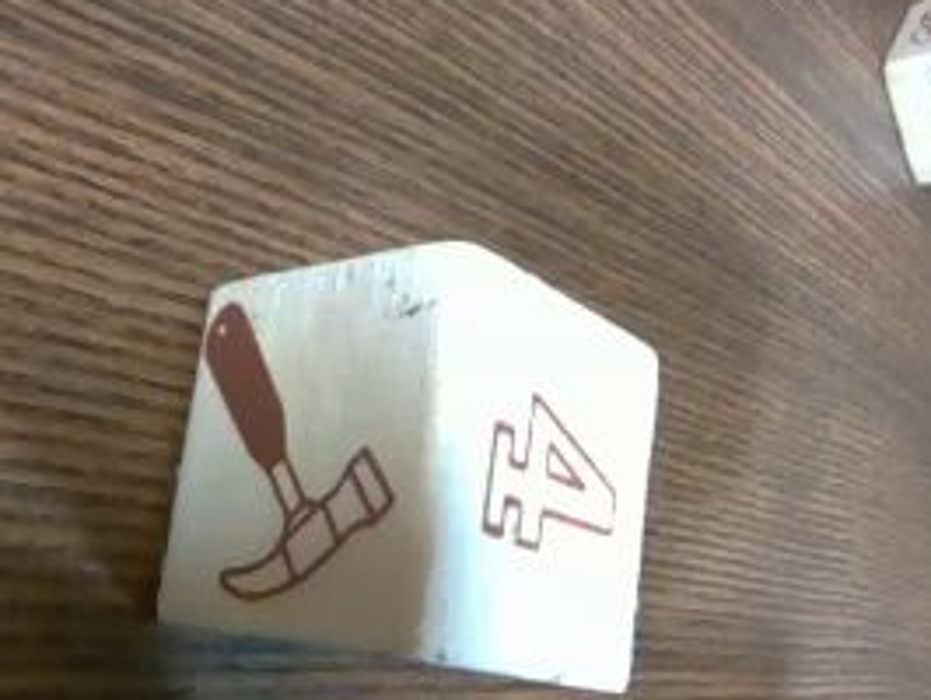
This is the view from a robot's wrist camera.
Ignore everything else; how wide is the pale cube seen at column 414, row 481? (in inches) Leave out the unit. 1.5
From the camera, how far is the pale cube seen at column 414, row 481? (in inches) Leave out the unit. 3.1
